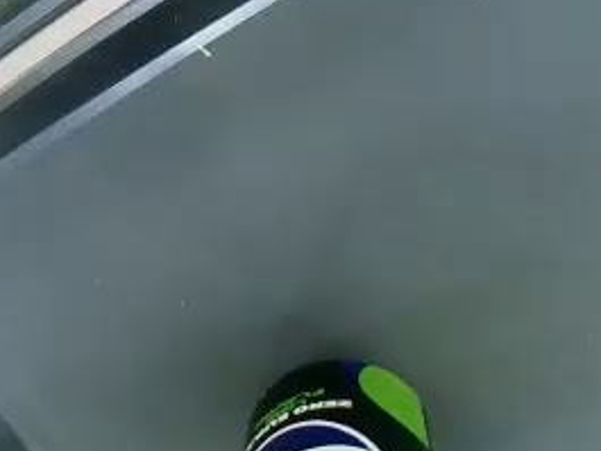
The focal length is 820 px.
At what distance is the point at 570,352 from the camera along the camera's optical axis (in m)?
0.226

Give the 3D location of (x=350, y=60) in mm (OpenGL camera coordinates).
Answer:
(12, 43, -206)

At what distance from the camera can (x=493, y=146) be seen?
21.1cm

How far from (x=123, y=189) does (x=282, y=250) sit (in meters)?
0.046

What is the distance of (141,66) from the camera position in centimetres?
20.8

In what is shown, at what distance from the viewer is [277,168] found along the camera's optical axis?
0.214 m

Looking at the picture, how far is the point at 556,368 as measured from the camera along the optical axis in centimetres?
22.7

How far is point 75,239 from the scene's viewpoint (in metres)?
0.221

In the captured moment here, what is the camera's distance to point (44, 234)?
0.221 m

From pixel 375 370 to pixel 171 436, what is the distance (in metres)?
0.065

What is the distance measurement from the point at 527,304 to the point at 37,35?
15.3cm

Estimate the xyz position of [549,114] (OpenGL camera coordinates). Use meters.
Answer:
(0.065, 0.030, -0.208)

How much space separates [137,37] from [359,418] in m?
0.111

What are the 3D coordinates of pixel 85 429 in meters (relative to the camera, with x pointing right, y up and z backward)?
(-0.066, -0.061, -0.236)

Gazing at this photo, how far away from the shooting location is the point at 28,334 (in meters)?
0.228

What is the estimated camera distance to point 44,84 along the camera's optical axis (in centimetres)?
21.0

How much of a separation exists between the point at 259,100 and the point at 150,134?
0.098 feet

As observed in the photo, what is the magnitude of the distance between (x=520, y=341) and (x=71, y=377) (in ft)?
0.430
